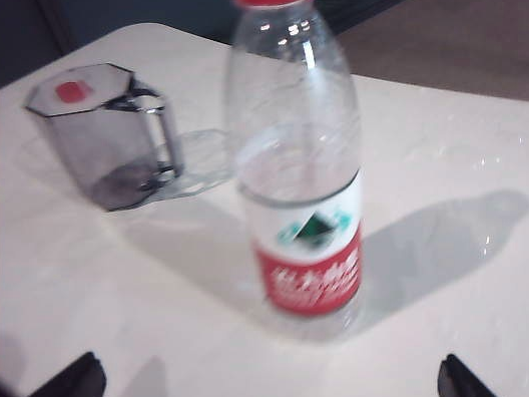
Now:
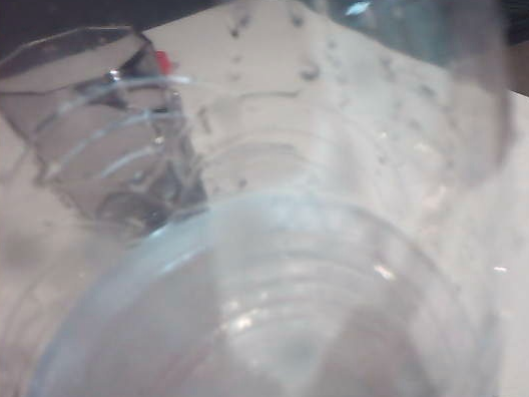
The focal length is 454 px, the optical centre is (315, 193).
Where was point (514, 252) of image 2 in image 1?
[367, 159]
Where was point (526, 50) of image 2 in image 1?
[346, 39]
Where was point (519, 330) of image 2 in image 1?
[377, 192]
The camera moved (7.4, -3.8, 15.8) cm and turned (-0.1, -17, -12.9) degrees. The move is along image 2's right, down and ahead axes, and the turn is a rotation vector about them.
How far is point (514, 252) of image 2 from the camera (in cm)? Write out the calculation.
Same point in image 1: (367, 159)
Lens distortion: small
Without the rotation = (367, 159) rotated by (0.1, 17, 12.9) degrees = (519, 185)
Shift in y = 185 - 252 = -67 px
Pixels from centre = 185 - 193 = -8 px
Depth = (focal length × move down - pixels from centre × move ahead) / shift = (454 × (-3.8) - (-8) × 15.8) / (-67) = (-1725.2 - (-126.4)) / (-67) = -1598.8 / (-67) = 23.9 cm
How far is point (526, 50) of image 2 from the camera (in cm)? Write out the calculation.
Same point in image 1: (346, 39)
Lens distortion: small
Without the rotation = (346, 39) rotated by (0.1, 17, 12.9) degrees = (525, 53)
Shift in y = 53 - 50 = 3 px, too small to triangulate
Estimated depth ≈ 179.3 cm
